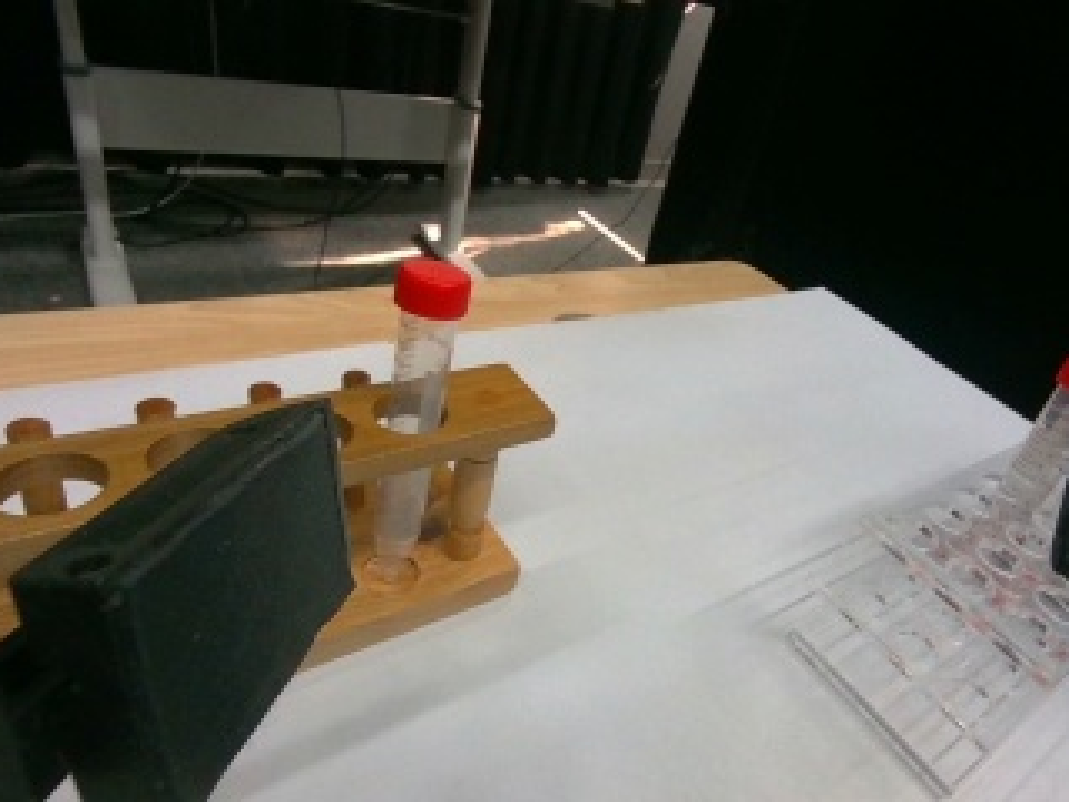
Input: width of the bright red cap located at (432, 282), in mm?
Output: 20 mm
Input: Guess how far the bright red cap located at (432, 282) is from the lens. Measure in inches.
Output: 7.8 in
